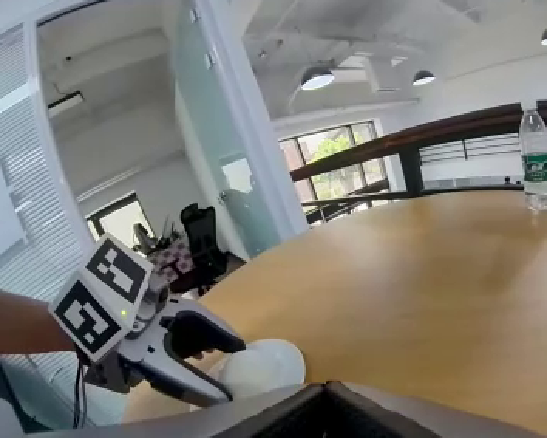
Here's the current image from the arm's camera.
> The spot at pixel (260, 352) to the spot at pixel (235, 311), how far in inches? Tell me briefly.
Approximately 7.8 inches.
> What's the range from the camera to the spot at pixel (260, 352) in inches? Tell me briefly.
Maybe 10.5 inches.
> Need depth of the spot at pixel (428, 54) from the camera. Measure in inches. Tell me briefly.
The camera is 181.6 inches from the spot at pixel (428, 54).
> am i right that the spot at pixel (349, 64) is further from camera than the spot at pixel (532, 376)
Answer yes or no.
Yes.
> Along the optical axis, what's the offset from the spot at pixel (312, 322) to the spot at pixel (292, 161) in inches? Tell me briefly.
by 189.8 inches
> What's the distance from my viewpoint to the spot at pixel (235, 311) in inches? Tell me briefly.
Close to 17.8 inches.
